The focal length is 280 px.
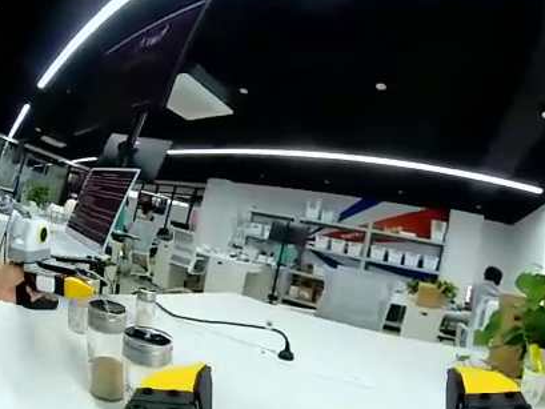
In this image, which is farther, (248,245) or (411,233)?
(248,245)

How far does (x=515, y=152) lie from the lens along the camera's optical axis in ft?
7.77

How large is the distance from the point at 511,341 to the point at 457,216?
4804mm

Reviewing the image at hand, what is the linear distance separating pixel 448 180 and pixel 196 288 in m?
4.30

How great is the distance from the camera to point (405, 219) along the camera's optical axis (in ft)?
15.70

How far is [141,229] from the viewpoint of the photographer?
2.76 m

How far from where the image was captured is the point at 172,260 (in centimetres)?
387.8

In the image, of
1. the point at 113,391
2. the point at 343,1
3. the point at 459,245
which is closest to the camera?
the point at 113,391

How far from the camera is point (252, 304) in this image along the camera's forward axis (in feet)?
3.80

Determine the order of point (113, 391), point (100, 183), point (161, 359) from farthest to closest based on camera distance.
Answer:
point (100, 183)
point (113, 391)
point (161, 359)

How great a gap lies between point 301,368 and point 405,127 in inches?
120.06

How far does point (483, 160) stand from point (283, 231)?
3012 mm

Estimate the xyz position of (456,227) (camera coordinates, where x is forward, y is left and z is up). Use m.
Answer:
(4.318, -3.316, -0.337)

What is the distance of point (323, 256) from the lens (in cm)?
523.9

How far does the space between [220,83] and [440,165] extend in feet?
9.93

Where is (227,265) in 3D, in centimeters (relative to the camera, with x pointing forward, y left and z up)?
(365.8, 61.8, -79.4)

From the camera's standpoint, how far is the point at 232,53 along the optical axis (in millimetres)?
2459

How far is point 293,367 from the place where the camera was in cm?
52.2

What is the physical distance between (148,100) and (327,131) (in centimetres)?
319.7

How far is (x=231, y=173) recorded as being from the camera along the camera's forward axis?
18.576 feet

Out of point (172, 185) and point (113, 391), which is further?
point (172, 185)

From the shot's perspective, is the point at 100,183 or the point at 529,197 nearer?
the point at 100,183

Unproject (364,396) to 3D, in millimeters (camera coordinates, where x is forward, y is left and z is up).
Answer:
(406, -155, -350)
